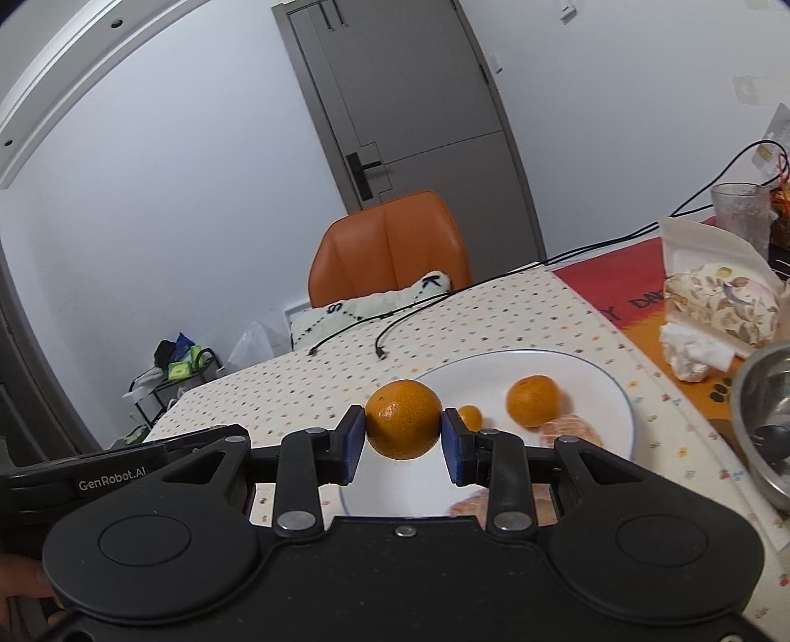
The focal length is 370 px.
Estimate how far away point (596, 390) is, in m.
0.24
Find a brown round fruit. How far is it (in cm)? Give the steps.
Position in the image: (404, 411)
Opposite edges: (403, 380), (403, 459)
Apparent span = 459 - 380 = 79 px
Physical span ≈ 3.1 cm
Distance = focal length × physical span / apparent span = 370 × 3.1 / 79 = 14.5 cm
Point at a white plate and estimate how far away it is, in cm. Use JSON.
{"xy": [418, 487], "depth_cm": 25.7}
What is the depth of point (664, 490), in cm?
5.6
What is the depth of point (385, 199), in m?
1.68
